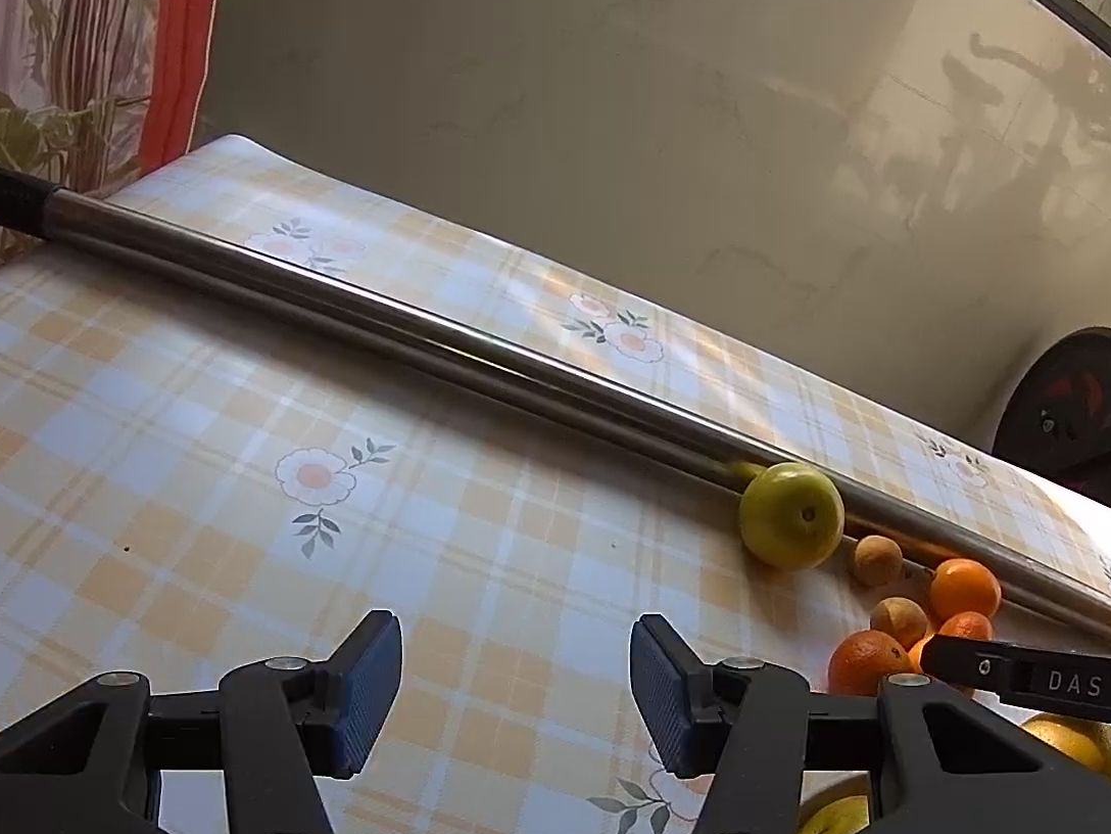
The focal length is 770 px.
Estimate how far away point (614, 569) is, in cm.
30.3
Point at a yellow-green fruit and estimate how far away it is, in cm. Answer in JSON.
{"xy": [789, 507], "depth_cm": 31.4}
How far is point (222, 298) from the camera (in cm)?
34.7
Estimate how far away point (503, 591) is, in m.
0.277
